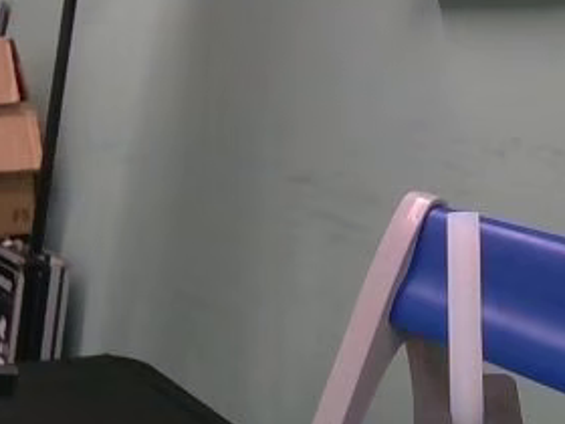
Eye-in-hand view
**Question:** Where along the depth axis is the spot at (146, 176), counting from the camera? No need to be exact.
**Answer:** 160 centimetres.

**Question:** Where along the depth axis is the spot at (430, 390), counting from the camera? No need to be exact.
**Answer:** 48 centimetres.

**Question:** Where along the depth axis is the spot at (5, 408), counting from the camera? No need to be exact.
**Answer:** 79 centimetres.

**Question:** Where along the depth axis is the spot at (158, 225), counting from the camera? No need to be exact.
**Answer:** 155 centimetres.

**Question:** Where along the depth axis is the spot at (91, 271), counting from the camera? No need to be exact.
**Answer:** 180 centimetres.

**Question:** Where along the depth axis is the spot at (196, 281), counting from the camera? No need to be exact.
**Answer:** 143 centimetres.

